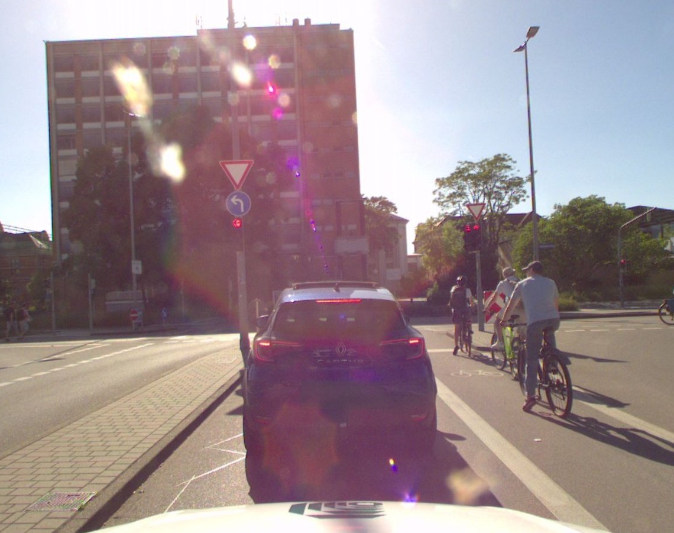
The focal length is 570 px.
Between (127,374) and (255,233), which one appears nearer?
(127,374)

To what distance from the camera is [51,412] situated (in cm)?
757

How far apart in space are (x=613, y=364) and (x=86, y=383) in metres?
9.58

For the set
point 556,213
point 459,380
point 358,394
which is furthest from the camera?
point 556,213

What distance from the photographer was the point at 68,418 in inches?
276

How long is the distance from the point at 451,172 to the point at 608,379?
198 feet

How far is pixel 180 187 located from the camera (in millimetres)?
50568

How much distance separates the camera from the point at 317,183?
80.2m

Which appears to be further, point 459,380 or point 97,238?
point 97,238

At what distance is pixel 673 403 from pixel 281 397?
207 inches

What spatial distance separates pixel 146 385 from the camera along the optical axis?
8.52 meters

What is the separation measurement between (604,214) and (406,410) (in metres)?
42.0

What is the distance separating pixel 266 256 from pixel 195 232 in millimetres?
14440

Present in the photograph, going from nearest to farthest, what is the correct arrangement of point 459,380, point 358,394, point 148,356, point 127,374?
point 358,394 < point 459,380 < point 127,374 < point 148,356

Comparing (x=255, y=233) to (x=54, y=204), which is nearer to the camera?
(x=255, y=233)

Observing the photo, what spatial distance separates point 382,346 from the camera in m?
5.01

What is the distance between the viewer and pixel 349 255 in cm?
6750

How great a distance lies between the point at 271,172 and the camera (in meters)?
55.7

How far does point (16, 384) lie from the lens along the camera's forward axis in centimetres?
1045

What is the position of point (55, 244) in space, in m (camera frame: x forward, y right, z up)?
(78.63, -39.05, 2.96)

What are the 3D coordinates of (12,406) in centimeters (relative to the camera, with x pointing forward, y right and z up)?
(805, -464, -198)

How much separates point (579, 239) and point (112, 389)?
3881 cm

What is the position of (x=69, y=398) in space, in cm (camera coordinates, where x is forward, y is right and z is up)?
(847, -402, -195)
